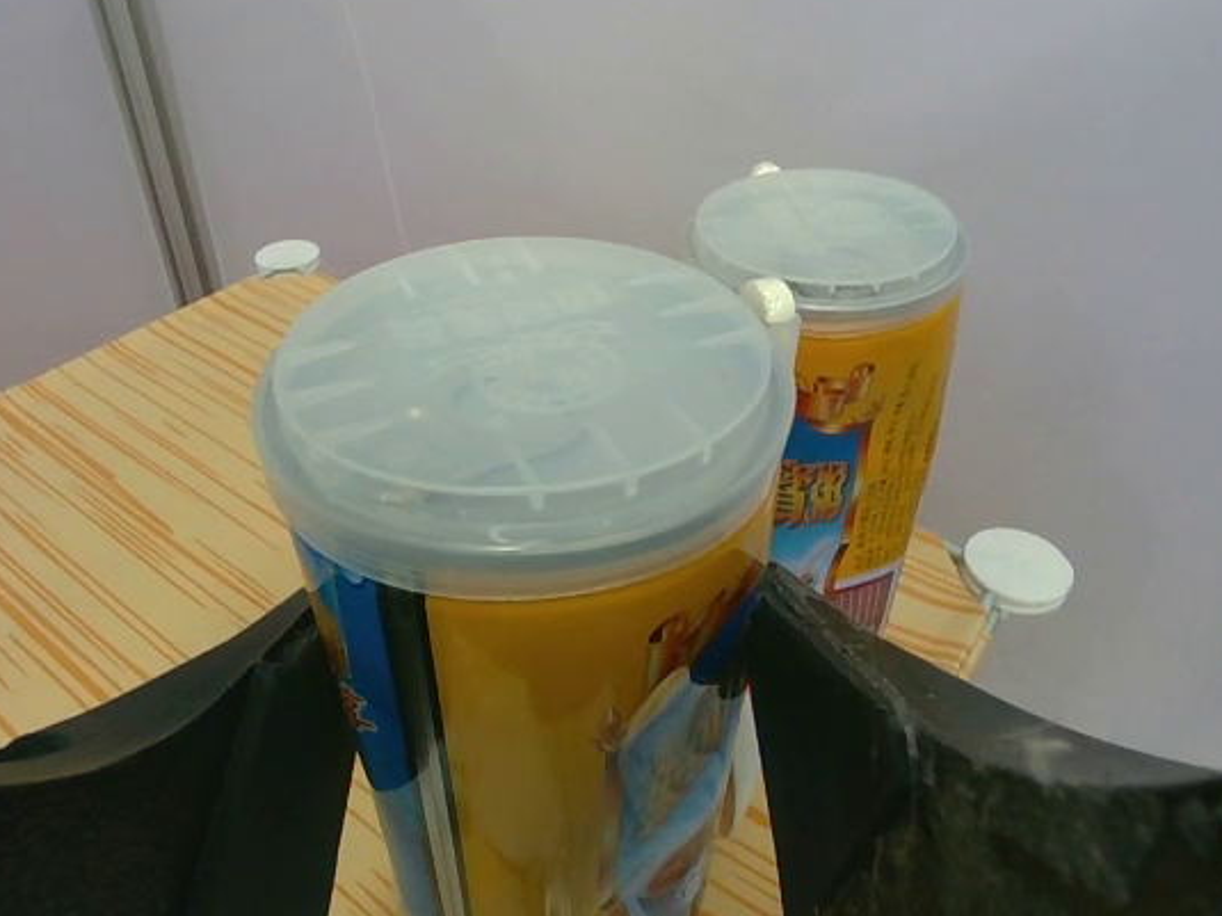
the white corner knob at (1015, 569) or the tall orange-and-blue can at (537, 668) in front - The tall orange-and-blue can
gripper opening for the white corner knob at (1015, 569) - 37 millimeters
